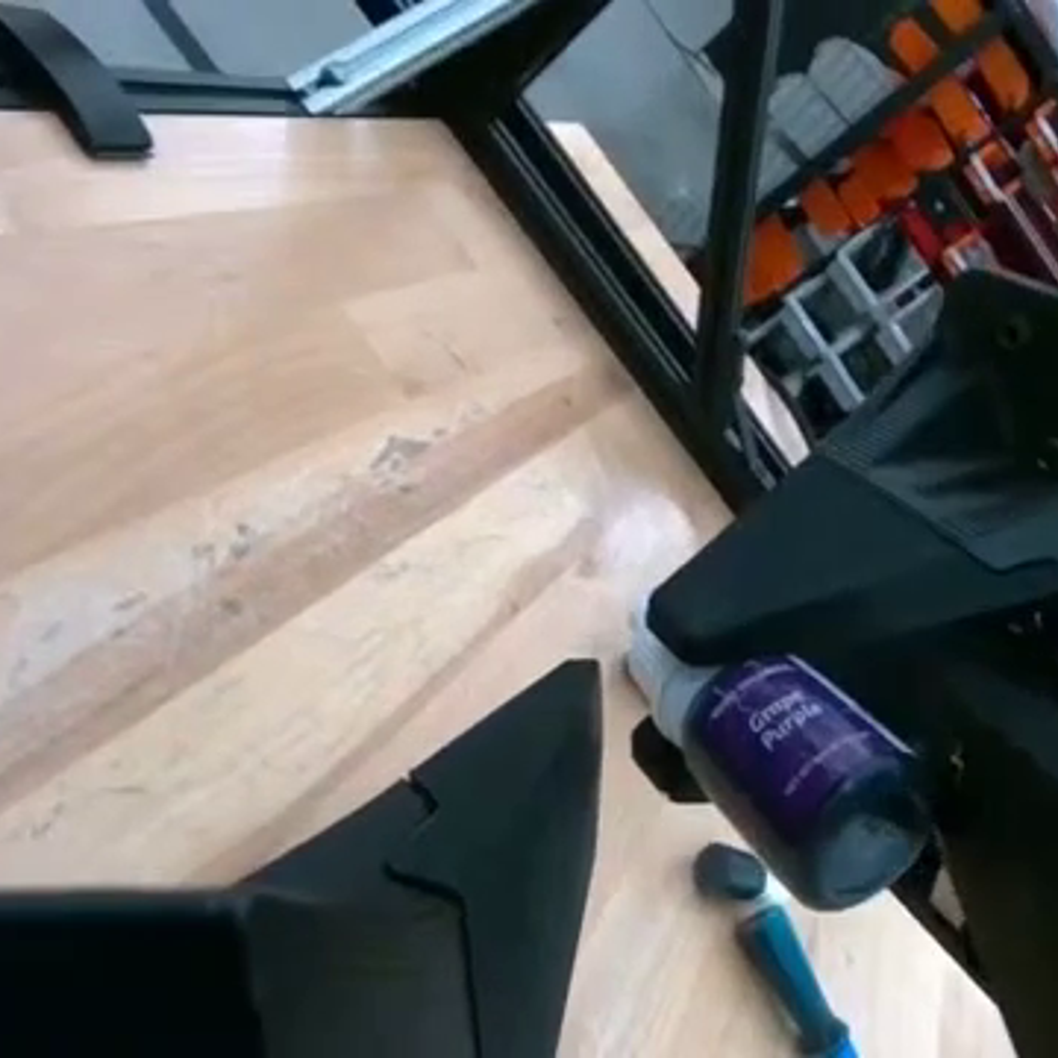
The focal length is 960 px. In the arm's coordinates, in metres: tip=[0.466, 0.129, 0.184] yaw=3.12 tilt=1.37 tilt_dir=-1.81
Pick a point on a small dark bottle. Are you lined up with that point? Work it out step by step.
Small dark bottle: at (800, 765)
Going straight down, the gripper lands at: (758, 696)
Error right in the picture ~ -0.003 m
Error up in the picture ~ -0.015 m
Picture right, in the arm's axes = (cos(yaw), sin(yaw)) = (cos(3.12), sin(3.12)) = (-1.000, 0.022)
Picture up, in the arm's axes = (-sin(yaw), cos(yaw)) = (-0.022, -1.000)
Move = error right * picture right + error up * picture up = -0.003 * (-1.000, 0.022) + (-0.015) * (-0.022, -1.000) = (0.003, 0.015) m
Goal = tip + move = (0.466, 0.129) + (0.003, 0.015) = (0.469, 0.144) m
Length of the move = sqrt(0.003**2 + 0.015**2) = 0.015 m
Lined up (within 0.02 m)? 0.015 < 0.02, so yes
